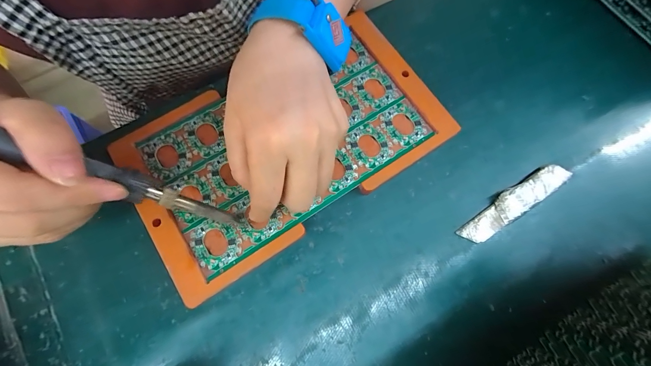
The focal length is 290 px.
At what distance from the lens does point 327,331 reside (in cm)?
20.2

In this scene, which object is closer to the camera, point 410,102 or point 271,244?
point 271,244

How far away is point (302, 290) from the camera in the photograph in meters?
0.209

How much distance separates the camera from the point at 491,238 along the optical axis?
0.218 meters

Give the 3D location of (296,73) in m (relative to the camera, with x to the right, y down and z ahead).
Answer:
(-0.017, -0.064, 0.166)

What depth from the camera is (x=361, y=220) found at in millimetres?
224

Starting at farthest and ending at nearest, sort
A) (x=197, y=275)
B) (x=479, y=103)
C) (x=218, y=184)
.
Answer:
(x=479, y=103) → (x=218, y=184) → (x=197, y=275)

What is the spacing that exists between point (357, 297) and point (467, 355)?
0.082 metres

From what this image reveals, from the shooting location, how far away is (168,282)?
0.689 feet

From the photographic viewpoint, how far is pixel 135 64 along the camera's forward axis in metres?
0.202

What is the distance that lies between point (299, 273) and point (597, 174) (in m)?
0.253

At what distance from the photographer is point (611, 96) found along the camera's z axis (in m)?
0.256

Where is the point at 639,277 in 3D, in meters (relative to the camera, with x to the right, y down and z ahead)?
(0.218, 0.065, 0.198)

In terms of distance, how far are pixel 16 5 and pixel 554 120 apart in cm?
38.6

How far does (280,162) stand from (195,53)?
123 millimetres

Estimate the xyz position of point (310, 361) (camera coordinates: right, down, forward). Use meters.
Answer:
(-0.010, 0.123, 0.197)

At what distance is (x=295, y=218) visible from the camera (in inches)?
8.37

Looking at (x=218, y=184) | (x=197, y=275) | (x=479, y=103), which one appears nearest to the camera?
(x=197, y=275)

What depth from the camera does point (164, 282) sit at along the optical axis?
210 mm

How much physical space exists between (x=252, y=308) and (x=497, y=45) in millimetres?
315

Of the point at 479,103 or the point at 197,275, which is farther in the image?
the point at 479,103

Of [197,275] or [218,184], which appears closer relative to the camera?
[197,275]

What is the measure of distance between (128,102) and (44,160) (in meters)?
0.140
